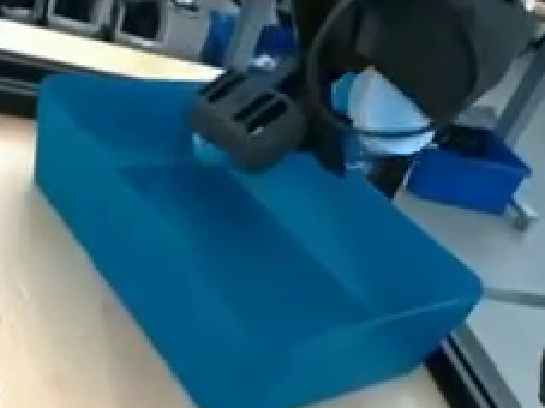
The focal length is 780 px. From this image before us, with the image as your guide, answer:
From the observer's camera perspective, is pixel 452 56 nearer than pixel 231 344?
Yes

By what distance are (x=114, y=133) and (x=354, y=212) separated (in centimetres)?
17.3

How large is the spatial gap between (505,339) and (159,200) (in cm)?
182.4

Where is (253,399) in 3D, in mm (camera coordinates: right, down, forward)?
(-10, 95, 376)

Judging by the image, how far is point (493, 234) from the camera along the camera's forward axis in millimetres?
2711

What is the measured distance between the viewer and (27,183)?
19.64 inches

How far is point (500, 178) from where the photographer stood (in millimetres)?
2730

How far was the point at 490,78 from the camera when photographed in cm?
32.7

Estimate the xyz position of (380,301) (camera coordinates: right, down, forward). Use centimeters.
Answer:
(6.7, 6.2, 50.4)

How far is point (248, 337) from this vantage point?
1.179 ft

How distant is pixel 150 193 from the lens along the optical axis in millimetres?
539

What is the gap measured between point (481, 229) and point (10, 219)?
2.413m

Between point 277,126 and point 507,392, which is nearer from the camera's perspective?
point 277,126

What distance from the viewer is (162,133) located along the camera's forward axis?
1.853 feet

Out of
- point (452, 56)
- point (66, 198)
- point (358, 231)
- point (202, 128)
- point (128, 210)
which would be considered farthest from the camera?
point (358, 231)

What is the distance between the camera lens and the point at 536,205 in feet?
10.002

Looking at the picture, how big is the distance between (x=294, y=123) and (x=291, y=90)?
1.9cm

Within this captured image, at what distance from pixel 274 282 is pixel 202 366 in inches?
5.08

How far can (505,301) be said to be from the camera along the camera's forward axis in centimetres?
235.7

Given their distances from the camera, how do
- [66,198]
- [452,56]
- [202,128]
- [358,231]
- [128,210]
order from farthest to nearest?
1. [358,231]
2. [66,198]
3. [128,210]
4. [202,128]
5. [452,56]

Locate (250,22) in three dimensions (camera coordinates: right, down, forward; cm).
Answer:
(-7.2, -54.7, 237.9)

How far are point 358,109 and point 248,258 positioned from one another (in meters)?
0.197

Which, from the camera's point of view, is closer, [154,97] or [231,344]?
[231,344]
